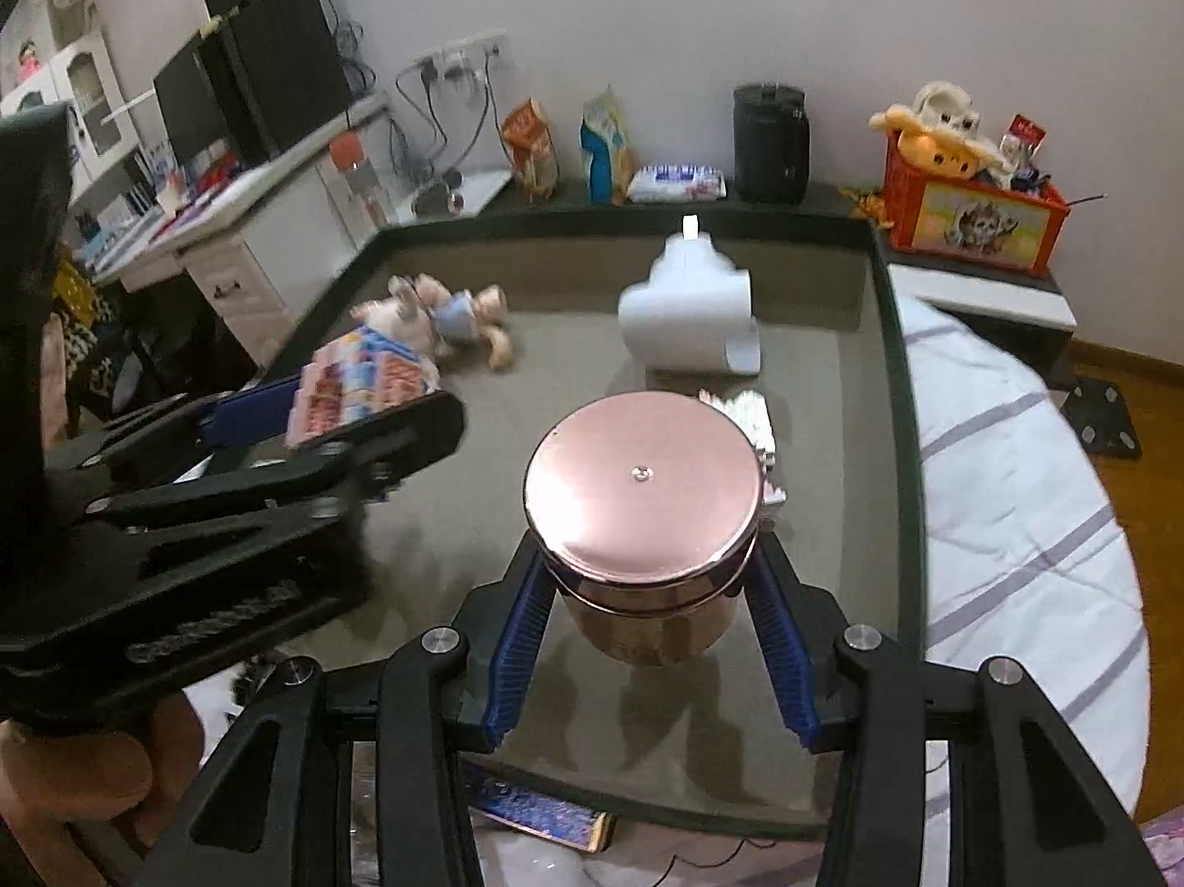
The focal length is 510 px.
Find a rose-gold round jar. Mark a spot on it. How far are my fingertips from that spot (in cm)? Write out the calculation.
Where the fingertips would meet: at (651, 558), depth: about 12.9 cm
Rose-gold round jar: at (645, 486), depth: about 9.4 cm
Forward = object depth - fingertip depth = 9.4 - 12.9 = -3.5 cm
Right of the fingertips: about -0.1 cm
Down from the fingertips: about -2.4 cm
Total distance = sqrt(forward^2 + right^2 + down^2) = sqrt((-3.5)^2 + (-0.1)^2 + (-2.4)^2) = 4.2 cm
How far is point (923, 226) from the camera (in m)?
0.73
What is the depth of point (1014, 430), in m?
0.18
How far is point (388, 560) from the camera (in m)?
0.19
